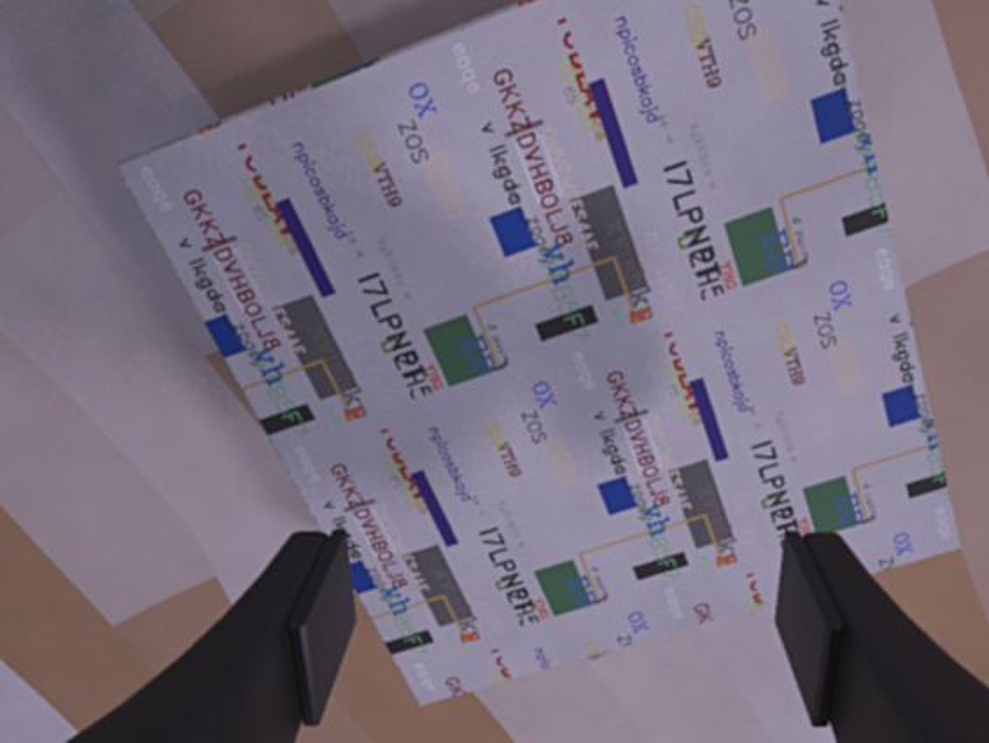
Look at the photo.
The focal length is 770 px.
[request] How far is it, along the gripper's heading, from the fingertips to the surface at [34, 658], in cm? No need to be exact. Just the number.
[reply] 11
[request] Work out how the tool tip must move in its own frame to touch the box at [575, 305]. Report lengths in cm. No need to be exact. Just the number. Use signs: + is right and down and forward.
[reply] 0, -2, 6
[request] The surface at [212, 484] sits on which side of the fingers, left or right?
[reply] left
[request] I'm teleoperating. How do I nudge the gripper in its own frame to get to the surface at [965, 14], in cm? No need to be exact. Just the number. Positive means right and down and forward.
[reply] 10, -8, 11
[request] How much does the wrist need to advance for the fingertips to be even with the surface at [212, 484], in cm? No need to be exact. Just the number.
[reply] 11
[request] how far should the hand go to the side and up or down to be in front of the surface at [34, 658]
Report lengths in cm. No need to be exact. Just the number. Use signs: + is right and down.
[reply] -17, 12
